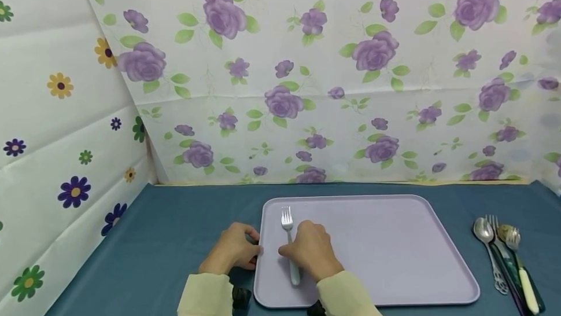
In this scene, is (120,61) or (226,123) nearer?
(120,61)

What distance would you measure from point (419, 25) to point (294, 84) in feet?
0.860

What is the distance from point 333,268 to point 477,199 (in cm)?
46.3

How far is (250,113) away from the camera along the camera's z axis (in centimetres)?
62.3

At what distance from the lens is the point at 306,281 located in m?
0.507

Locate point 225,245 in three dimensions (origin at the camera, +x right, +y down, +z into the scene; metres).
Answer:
(-0.087, 0.153, 0.459)

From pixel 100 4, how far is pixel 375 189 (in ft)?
2.282

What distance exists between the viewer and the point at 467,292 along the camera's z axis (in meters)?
0.463

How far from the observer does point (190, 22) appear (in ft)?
1.689

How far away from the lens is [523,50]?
544 millimetres

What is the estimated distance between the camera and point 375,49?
1.735 feet

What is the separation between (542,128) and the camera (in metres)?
0.621

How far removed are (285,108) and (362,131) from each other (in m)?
0.188

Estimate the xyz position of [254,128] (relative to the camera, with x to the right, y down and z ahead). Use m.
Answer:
(-0.060, -0.074, 0.646)

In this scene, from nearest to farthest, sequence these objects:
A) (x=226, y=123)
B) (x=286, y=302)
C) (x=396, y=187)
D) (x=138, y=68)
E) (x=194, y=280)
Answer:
(x=194, y=280)
(x=286, y=302)
(x=138, y=68)
(x=226, y=123)
(x=396, y=187)

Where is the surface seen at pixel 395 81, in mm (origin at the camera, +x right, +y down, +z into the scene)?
(237, -176, 569)

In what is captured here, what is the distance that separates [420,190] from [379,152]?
0.490 ft

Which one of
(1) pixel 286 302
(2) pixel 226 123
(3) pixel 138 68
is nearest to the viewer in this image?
(1) pixel 286 302

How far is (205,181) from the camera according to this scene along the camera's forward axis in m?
0.754

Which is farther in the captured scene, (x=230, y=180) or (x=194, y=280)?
(x=230, y=180)

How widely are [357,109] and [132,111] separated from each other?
0.478 m

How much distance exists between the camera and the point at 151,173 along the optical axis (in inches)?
29.85
